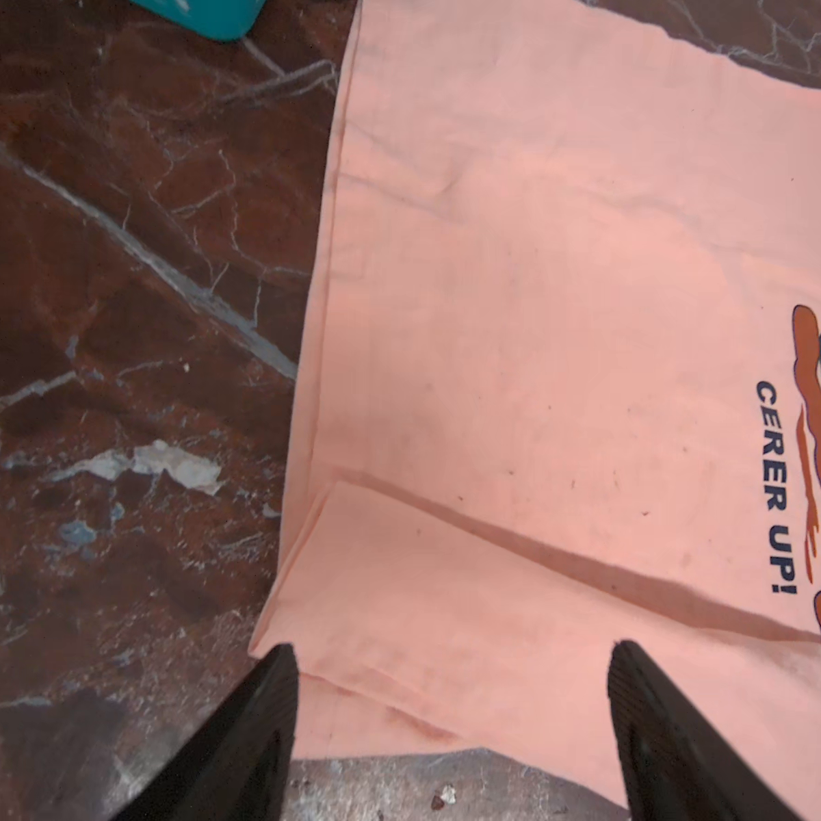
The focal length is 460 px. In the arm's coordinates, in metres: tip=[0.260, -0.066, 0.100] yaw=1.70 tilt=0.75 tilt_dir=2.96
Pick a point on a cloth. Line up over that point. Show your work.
Cloth: pixel (705, 400)
Spot straight below the gripper: (387, 608)
Error right in the picture ≈ 0.165 m
Error up in the picture ≈ 0.088 m
Picture right, in the arm's axes = (cos(yaw), sin(yaw)) = (cos(1.70), sin(1.70)) = (-0.129, 0.992)
Picture up, in the arm's axes = (-sin(yaw), cos(yaw)) = (-0.992, -0.129)
Move = error right × picture right + error up × picture up = 0.165 × (-0.129, 0.992) + 0.088 × (-0.992, -0.129) = (-0.109, 0.152) m
Target = tip + move = (0.260, -0.066) + (-0.109, 0.152) = (0.151, 0.086) m
Distance to move = √((-0.109)² + 0.152²) = 0.187 m
Lined up before the move (within 0.02 m)? 0.187 ≥ 0.02, so no
